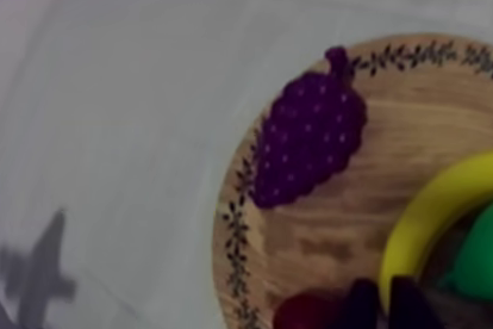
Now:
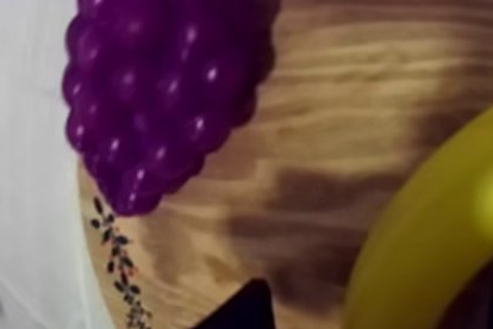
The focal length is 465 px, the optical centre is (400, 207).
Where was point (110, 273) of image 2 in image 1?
[226, 247]
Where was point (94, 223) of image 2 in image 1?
[225, 217]
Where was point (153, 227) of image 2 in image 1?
[269, 221]
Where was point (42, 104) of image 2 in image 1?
[189, 147]
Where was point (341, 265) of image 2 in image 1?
[380, 241]
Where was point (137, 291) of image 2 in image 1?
[244, 259]
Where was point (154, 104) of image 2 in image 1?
[315, 141]
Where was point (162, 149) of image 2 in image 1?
[310, 164]
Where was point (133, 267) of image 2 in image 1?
[247, 244]
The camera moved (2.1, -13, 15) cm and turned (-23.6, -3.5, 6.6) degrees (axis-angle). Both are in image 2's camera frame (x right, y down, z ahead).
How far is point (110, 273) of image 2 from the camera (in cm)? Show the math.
Same point in image 1: (226, 247)
Lens distortion: too large to triangulate
Estimated depth ≈ 19.3 cm
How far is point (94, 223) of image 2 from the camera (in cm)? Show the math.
Same point in image 1: (225, 217)
Lens distortion: too large to triangulate
Estimated depth ≈ 18.8 cm
